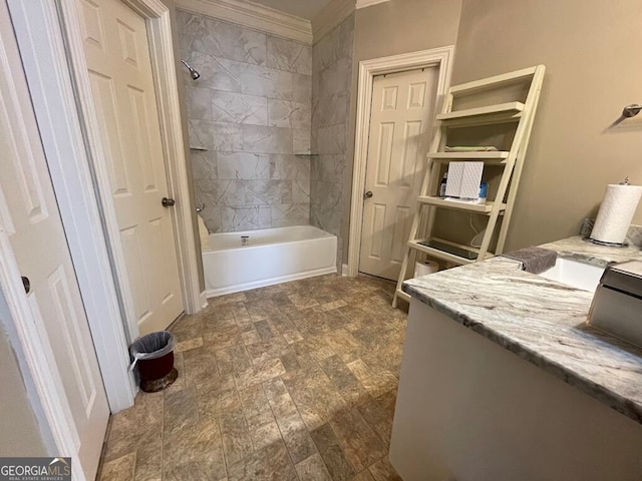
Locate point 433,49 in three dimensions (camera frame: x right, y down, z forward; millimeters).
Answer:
(824, -1395, 1923)

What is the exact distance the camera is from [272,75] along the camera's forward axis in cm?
276

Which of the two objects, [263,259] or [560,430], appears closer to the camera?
[560,430]

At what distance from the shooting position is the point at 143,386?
132 centimetres

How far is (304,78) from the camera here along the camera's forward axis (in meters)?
2.91

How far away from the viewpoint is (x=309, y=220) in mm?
3354

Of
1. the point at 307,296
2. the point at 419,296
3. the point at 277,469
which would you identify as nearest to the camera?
the point at 419,296

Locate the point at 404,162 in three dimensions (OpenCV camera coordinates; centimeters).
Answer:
(73, -68, 230)

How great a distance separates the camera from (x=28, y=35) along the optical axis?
32.0 inches

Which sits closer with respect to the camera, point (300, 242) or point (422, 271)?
point (422, 271)

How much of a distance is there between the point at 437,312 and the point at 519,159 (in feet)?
4.67

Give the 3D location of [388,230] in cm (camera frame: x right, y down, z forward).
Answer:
(65, -9, 252)

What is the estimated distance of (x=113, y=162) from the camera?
4.29ft

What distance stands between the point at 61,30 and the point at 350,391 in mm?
1909

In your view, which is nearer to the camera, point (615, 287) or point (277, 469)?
point (615, 287)

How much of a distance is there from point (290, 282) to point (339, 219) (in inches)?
31.5

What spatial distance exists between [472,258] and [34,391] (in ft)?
6.66

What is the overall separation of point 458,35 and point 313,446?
8.50 ft

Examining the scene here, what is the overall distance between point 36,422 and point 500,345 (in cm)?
96

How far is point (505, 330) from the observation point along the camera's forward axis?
0.51 meters

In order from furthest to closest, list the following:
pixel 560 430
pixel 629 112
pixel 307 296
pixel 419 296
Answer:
pixel 307 296 → pixel 629 112 → pixel 419 296 → pixel 560 430

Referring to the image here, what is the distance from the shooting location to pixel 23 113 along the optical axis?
79cm

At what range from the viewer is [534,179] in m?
1.58
